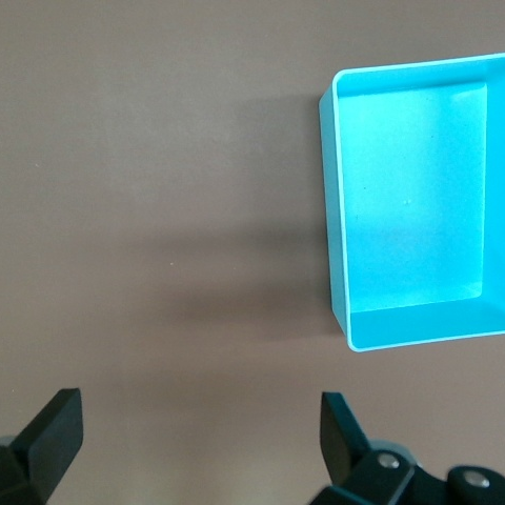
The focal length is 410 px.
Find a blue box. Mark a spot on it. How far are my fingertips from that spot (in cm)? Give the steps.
Where the fingertips would meet: at (205, 402), depth ≈ 16.4 cm
Blue box: at (438, 146), depth ≈ 54.6 cm
Forward = object depth - fingertip depth = 54.6 - 16.4 = 38.2 cm
Right of the fingertips ≈ 28.9 cm
Down from the fingertips ≈ -20.5 cm
Total distance = √(forward² + right² + down²) = √(38.2² + 28.9² + (-20.5)²) = 52.1 cm
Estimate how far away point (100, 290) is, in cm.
56.7
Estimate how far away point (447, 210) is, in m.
0.562
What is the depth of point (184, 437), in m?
0.615
